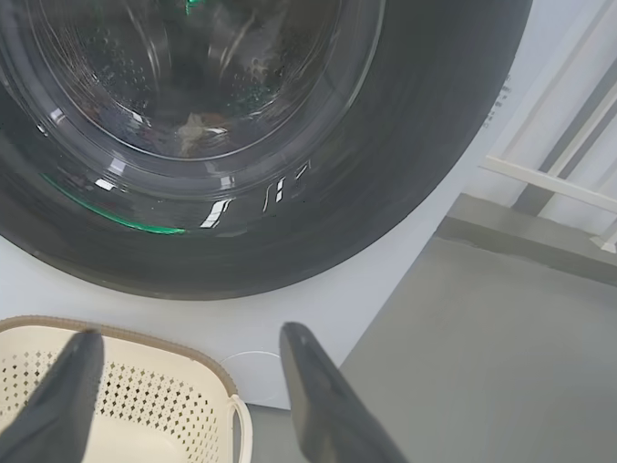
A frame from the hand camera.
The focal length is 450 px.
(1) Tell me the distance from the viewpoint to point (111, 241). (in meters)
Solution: 0.365 m
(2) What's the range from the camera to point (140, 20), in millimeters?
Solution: 340 mm
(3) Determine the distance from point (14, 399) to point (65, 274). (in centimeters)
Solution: 16.5 cm
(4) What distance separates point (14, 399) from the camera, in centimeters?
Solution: 42.8 cm
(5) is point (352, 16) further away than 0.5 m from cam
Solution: nope
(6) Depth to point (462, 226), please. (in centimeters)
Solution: 141.6 cm
